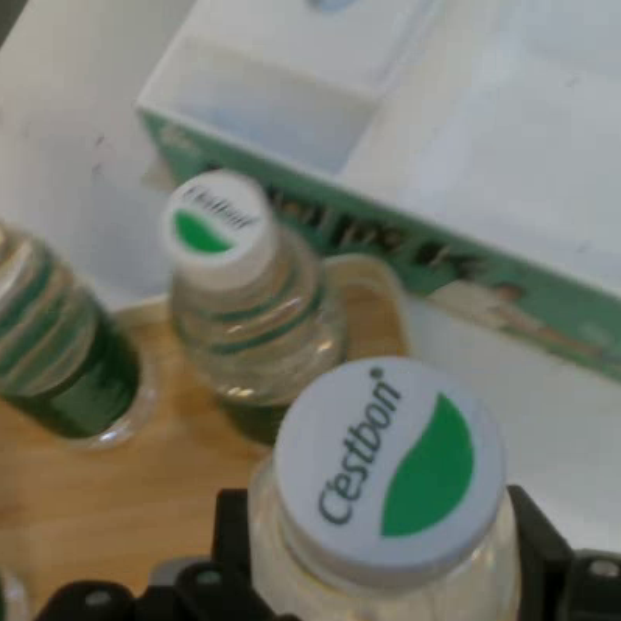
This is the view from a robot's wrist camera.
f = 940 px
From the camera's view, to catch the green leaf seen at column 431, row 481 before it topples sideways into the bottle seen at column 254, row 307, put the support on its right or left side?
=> left
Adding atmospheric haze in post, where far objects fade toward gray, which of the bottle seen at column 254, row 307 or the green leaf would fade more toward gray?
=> the bottle
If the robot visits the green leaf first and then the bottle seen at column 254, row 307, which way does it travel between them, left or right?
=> left
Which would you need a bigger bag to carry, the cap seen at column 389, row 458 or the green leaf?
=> the cap
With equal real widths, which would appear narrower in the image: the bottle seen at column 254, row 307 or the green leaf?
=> the bottle
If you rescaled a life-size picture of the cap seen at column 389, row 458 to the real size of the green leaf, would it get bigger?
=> no
